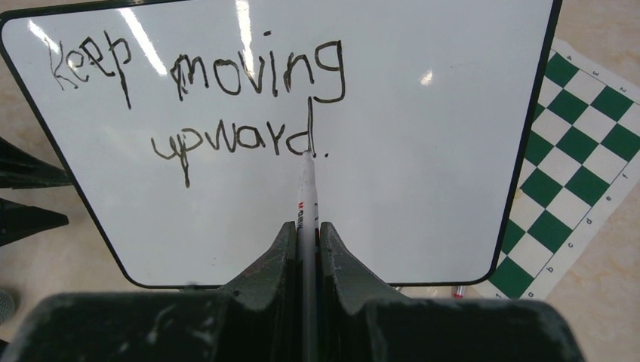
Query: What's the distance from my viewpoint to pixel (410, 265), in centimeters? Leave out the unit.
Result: 34.2
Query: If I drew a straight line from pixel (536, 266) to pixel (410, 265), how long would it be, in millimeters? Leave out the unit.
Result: 156
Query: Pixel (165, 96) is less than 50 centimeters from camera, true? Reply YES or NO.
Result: YES
